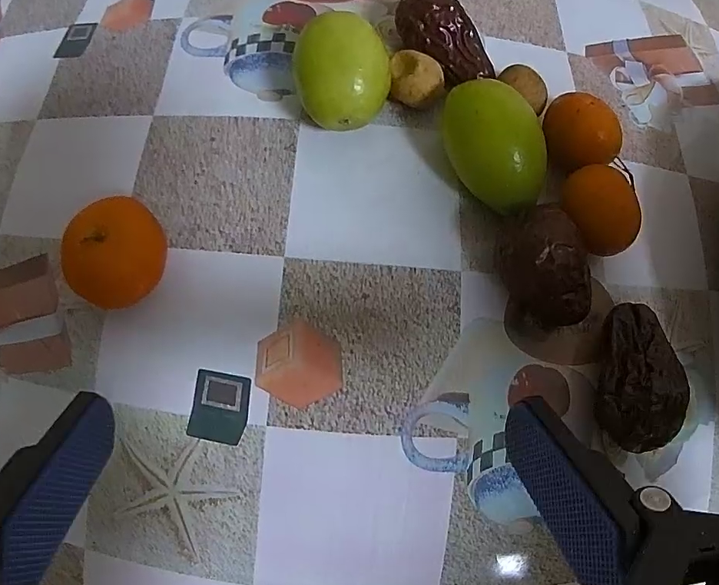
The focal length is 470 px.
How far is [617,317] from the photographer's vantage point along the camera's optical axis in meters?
0.162

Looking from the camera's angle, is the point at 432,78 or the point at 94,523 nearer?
the point at 94,523

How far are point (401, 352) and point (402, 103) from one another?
0.105 m

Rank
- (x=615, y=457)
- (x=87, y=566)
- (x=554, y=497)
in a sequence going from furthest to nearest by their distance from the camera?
(x=615, y=457) > (x=87, y=566) > (x=554, y=497)

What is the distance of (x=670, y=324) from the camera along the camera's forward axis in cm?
17.8

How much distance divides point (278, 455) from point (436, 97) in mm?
151

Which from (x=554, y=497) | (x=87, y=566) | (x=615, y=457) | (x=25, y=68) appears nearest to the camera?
(x=554, y=497)

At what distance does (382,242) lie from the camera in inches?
6.93

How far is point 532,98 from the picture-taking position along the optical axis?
0.573ft

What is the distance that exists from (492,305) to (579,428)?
60mm

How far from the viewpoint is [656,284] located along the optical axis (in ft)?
0.596

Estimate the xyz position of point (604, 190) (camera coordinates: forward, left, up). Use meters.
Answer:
(0.155, -0.092, 0.036)

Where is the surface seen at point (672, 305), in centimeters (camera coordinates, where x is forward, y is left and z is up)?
(18.0, -14.2, -0.9)

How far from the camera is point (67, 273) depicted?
0.138m

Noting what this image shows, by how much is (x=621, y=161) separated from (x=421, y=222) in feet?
0.359

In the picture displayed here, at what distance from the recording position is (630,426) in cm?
14.3

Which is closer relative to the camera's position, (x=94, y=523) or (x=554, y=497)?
(x=554, y=497)

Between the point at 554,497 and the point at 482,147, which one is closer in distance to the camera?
the point at 554,497

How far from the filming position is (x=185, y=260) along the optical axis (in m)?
0.168

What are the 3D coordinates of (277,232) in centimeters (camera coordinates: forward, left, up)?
(17.4, 3.0, 2.2)

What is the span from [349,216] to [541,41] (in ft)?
0.473

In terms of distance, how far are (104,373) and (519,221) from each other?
0.523 ft

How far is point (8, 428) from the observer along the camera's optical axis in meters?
0.145
